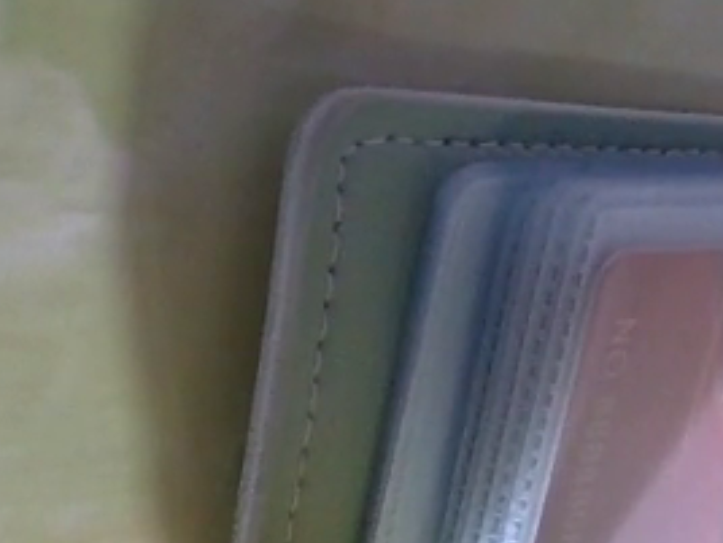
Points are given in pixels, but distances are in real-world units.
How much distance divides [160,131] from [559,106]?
0.037 meters

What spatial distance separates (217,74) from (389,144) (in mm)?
14

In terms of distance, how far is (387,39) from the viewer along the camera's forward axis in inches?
3.26

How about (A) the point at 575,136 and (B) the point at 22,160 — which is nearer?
(B) the point at 22,160

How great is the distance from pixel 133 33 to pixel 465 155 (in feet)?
0.093

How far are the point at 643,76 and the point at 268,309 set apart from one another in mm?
44

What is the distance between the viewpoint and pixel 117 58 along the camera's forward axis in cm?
7.2

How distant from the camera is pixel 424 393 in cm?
8.7

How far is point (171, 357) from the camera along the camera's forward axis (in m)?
0.082

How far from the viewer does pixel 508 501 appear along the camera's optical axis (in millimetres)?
89

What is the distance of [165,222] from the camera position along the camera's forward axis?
3.07 inches

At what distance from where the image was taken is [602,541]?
0.328ft

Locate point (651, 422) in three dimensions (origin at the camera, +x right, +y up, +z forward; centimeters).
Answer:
(2.7, -1.4, 9.8)

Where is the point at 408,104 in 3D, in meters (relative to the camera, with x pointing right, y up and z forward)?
(0.004, 0.013, 0.083)

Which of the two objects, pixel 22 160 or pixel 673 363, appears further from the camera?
pixel 673 363

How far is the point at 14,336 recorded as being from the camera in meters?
0.075

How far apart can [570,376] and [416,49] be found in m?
0.030

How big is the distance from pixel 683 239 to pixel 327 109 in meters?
0.034

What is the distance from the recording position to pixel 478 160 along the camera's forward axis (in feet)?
0.283

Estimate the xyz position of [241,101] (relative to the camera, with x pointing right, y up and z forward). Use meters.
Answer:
(-0.009, 0.012, 0.078)
